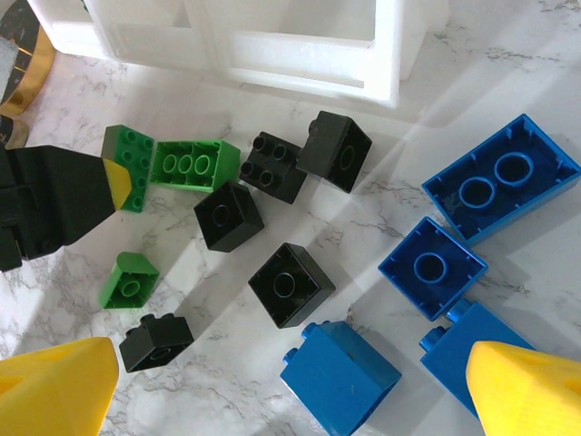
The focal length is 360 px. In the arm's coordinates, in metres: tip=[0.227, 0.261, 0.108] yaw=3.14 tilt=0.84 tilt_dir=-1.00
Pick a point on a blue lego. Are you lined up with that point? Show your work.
Blue lego: pixel (338, 376)
Going straight down, the gripper lands at: (395, 336)
Error right in the picture ≈ -0.017 m
Error up in the picture ≈ -0.015 m
Picture right, in the arm's axes = (cos(yaw), sin(yaw)) = (cos(3.14), sin(3.14)) = (-1.000, 0.002)
Picture up, in the arm's axes = (-sin(yaw), cos(yaw)) = (-0.002, -1.000)
Move = error right × picture right + error up × picture up = -0.017 × (-1.000, 0.002) + (-0.015) × (-0.002, -1.000) = (0.017, 0.015) m
New position = tip + move = (0.227, 0.261) + (0.017, 0.015) = (0.244, 0.276) m
Distance to move = √(0.017² + 0.015²) = 0.023 m
Lined up (within 0.02 m)? 0.023 ≥ 0.02, so no
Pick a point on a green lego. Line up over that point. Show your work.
Green lego: pixel (201, 165)
Going straight down, the gripper lands at: (395, 336)
Error right in the picture ≈ -0.114 m
Error up in the picture ≈ 0.105 m
Picture right, in the arm's axes = (cos(yaw), sin(yaw)) = (cos(3.14), sin(3.14)) = (-1.000, 0.002)
Picture up, in the arm's axes = (-sin(yaw), cos(yaw)) = (-0.002, -1.000)
Move = error right × picture right + error up × picture up = -0.114 × (-1.000, 0.002) + 0.105 × (-0.002, -1.000) = (0.114, -0.105) m
New position = tip + move = (0.227, 0.261) + (0.114, -0.105) = (0.341, 0.156) m
Distance to move = √(0.114² + (-0.105)²) = 0.155 m
Lined up before moving (within 0.02 m)? 0.155 ≥ 0.02, so no
